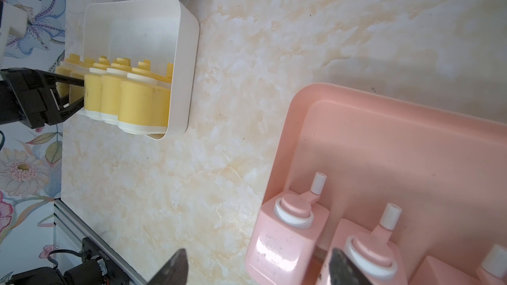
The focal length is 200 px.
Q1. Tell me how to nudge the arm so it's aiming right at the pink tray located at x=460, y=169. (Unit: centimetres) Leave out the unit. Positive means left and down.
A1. -17, 0

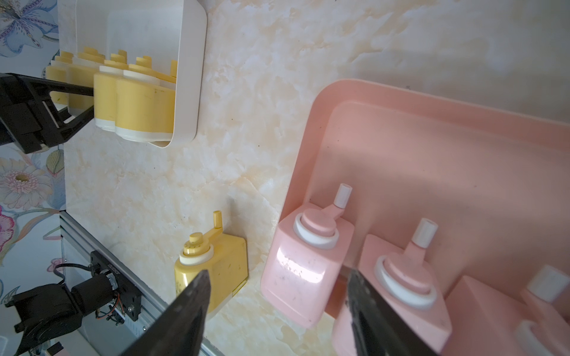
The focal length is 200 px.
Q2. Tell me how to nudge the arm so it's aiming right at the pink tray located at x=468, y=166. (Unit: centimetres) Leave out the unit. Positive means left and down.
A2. -15, -2

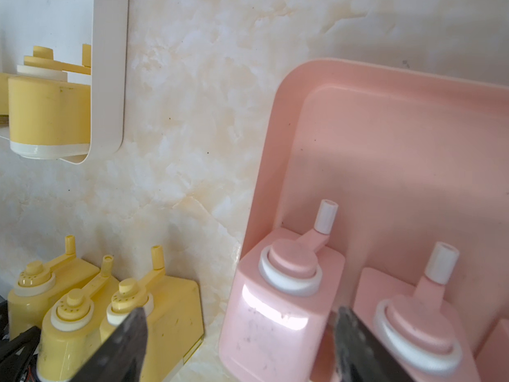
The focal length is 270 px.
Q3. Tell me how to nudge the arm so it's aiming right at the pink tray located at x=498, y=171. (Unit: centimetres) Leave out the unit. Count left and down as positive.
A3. -14, -2

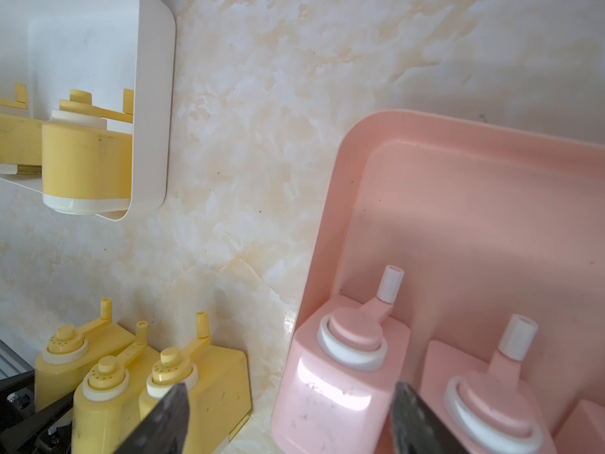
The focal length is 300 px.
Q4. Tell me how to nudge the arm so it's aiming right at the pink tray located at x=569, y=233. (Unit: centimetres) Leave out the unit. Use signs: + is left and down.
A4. -14, -2

